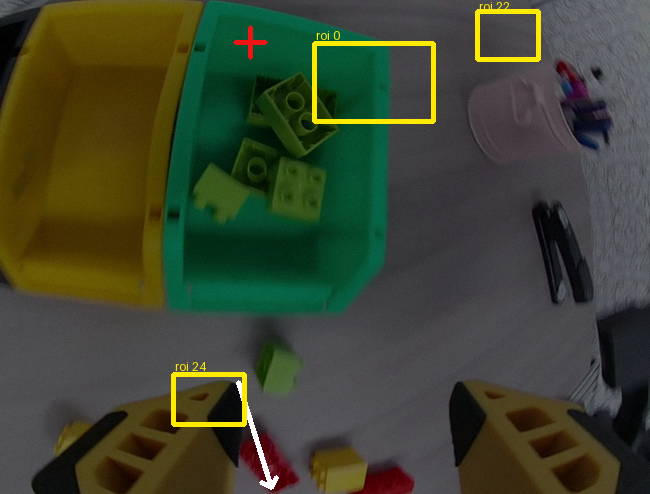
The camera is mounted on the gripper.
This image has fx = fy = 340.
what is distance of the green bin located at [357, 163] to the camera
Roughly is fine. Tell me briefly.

8 inches.

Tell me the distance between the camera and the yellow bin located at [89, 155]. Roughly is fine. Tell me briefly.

Depth: 7 inches.

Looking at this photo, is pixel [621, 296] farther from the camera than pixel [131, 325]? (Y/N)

Y.

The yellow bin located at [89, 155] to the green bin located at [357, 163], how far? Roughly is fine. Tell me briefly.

Just about 7 inches.

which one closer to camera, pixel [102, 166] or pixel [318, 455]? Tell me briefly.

Pixel [102, 166], it seems.

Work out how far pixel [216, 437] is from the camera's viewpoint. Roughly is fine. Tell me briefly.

Somewhere near 3 inches.

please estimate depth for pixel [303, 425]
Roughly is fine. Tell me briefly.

Pixel [303, 425] sits about 10 inches away.

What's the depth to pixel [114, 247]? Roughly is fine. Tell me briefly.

Somewhere near 8 inches.

